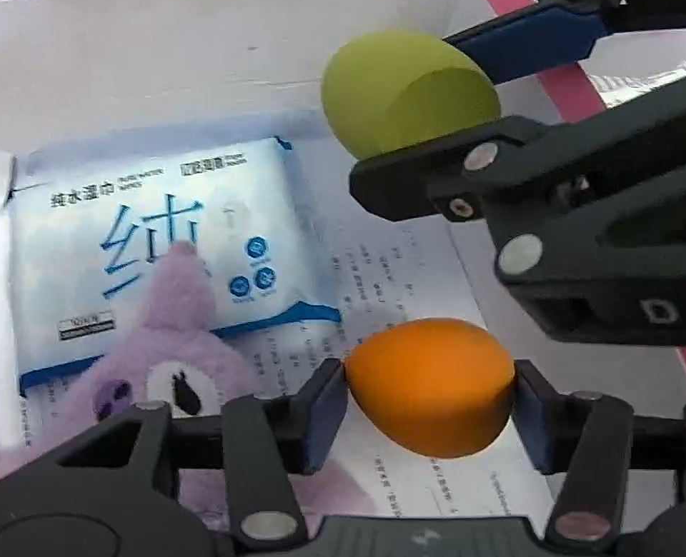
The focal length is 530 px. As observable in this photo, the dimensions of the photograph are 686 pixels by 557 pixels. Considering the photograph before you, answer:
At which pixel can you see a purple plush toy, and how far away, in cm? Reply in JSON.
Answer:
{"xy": [177, 357], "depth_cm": 15.3}

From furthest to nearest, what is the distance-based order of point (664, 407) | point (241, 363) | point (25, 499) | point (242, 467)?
point (241, 363)
point (664, 407)
point (242, 467)
point (25, 499)

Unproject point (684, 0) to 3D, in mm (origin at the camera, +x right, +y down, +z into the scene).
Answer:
(78, -66, 94)

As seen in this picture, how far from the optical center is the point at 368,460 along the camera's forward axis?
0.184 metres

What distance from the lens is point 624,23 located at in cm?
11.3

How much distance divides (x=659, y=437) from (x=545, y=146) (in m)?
0.060

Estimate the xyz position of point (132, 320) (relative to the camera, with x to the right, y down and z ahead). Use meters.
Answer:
(-0.074, 0.015, 0.177)

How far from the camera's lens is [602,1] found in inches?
4.25

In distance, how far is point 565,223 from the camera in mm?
71

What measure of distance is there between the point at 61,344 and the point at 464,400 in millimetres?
136

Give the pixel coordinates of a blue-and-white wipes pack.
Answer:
[157,246]

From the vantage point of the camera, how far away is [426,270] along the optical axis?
0.219m

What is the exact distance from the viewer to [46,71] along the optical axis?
159mm

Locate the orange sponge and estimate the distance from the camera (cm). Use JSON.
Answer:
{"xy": [432, 395], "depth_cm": 13.0}

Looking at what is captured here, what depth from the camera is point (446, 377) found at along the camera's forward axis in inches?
5.15

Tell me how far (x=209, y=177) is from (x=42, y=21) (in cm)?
9.1

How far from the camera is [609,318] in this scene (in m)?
0.066

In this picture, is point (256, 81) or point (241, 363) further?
point (256, 81)

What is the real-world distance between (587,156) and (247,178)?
0.155m

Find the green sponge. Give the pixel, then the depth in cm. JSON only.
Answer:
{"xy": [409, 92], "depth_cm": 11.5}

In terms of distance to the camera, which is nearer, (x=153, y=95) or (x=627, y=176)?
(x=627, y=176)
